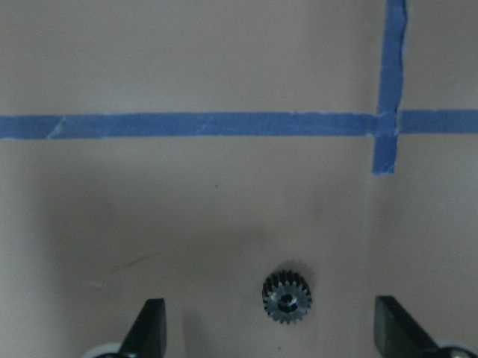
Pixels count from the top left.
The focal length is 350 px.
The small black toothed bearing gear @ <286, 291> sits 1 centimeter from the gripper's fingertips.
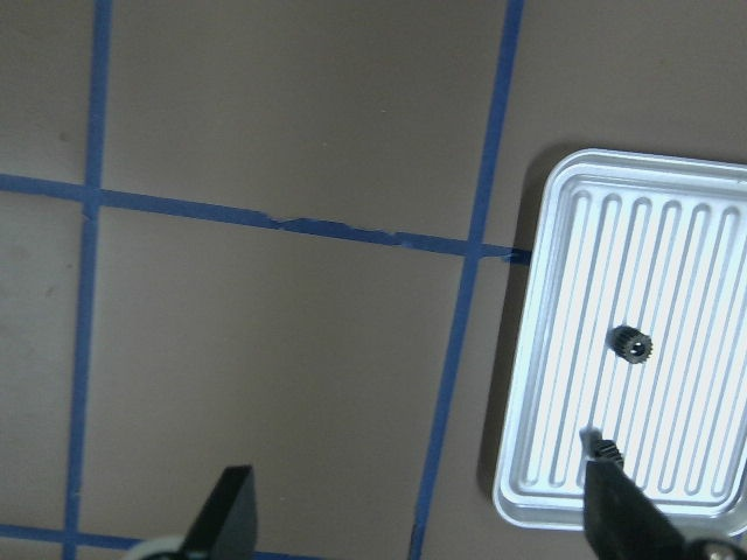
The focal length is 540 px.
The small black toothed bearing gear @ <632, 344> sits 25 centimeters from the gripper's fingertips.
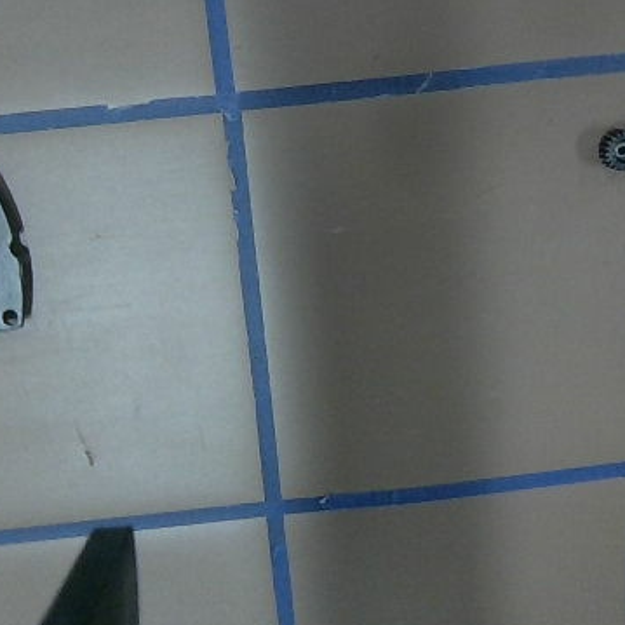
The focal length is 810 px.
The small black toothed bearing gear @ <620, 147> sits 33 centimeters from the gripper's fingertips.
